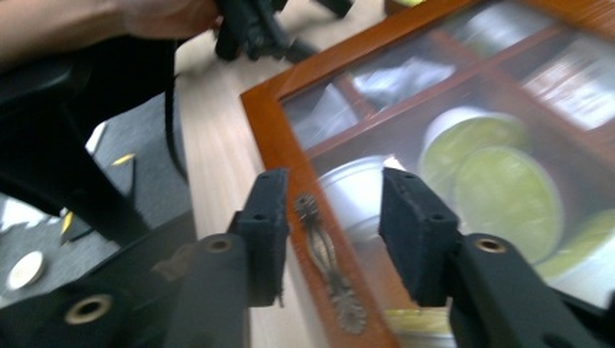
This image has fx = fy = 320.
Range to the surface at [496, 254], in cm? 6.7 cm
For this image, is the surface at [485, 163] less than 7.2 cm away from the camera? no
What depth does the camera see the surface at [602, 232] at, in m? 0.112 m
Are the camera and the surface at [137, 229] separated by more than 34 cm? yes
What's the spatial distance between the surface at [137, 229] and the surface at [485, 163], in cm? 46.7 cm
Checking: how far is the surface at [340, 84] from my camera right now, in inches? 7.9 in
